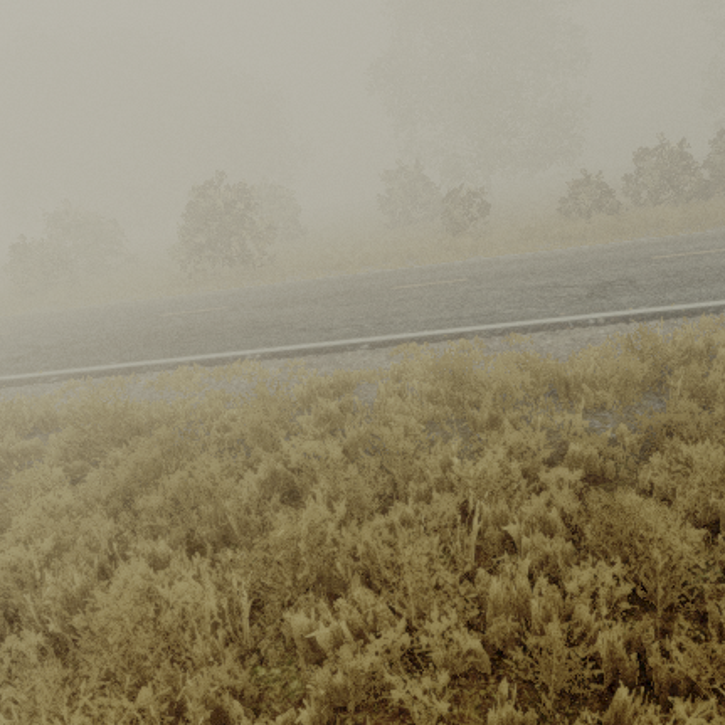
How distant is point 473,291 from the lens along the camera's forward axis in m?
11.1

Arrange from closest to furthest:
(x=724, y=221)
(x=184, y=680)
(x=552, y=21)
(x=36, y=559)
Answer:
(x=184, y=680), (x=36, y=559), (x=724, y=221), (x=552, y=21)

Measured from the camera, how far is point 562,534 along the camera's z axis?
4033 mm

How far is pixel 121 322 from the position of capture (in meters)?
13.7

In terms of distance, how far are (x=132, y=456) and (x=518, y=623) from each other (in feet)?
12.8

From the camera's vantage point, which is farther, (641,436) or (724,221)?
(724,221)

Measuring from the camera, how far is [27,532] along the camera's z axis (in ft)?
15.6

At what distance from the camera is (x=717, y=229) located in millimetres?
15345

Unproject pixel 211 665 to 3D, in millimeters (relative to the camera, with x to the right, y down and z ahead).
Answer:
(-930, 1885, 3425)

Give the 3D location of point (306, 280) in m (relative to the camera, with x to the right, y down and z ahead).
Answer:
(-1.63, -2.51, 16.50)

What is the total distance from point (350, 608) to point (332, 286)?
11296mm

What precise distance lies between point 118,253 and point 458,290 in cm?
2142

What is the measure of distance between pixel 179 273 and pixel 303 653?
20.6m

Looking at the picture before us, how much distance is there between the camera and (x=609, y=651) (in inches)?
117

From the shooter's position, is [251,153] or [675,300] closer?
[675,300]

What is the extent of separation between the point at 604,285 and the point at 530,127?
27.1 m

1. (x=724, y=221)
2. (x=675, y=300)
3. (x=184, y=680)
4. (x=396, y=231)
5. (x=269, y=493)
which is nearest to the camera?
(x=184, y=680)

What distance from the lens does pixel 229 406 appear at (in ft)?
25.5

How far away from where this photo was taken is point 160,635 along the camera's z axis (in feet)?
11.4

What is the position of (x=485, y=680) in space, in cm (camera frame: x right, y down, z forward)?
(75, 192, 320)

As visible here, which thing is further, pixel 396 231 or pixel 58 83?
pixel 58 83
